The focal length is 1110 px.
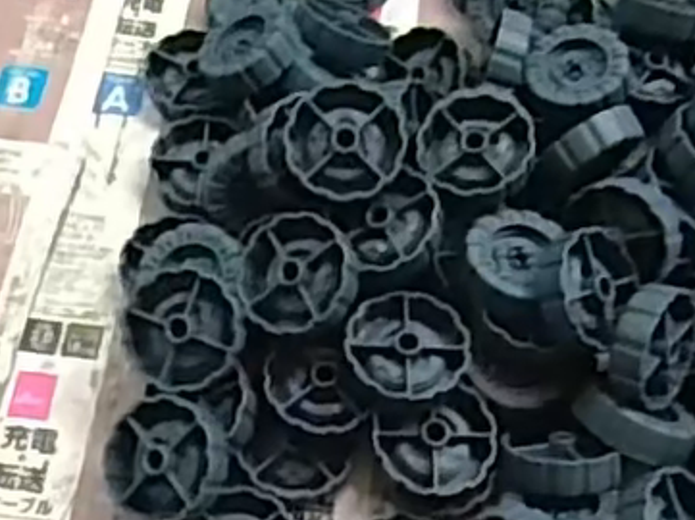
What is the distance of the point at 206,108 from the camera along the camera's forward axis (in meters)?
0.428

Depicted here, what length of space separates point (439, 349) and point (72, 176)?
0.531ft

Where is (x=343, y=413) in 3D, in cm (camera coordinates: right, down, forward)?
(-0.1, 5.0, 36.3)

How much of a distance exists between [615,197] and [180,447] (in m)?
0.163

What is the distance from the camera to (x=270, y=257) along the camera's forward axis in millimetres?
367

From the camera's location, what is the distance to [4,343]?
39.2 centimetres

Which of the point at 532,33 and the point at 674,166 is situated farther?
the point at 532,33

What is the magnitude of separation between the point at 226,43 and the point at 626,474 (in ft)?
0.705

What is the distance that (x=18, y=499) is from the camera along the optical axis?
1.204 feet

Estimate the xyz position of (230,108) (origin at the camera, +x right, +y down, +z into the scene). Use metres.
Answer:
(-0.045, -0.058, 0.425)

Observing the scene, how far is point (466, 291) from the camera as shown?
14.35 inches

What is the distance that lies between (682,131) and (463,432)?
127mm

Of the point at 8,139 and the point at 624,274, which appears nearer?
the point at 624,274

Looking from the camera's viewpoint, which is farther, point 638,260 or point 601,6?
point 601,6

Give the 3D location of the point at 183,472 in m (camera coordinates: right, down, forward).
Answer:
(-0.051, 0.066, 0.348)

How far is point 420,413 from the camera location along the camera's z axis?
36.3 centimetres

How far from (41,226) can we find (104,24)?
0.316 ft

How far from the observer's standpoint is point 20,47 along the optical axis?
0.454m

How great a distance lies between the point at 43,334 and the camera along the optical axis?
394 millimetres

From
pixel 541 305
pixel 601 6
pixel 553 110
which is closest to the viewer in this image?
pixel 541 305

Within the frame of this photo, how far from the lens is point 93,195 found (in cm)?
42.2

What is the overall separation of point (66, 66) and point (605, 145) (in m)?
0.218

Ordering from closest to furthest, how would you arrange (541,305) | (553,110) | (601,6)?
(541,305), (553,110), (601,6)
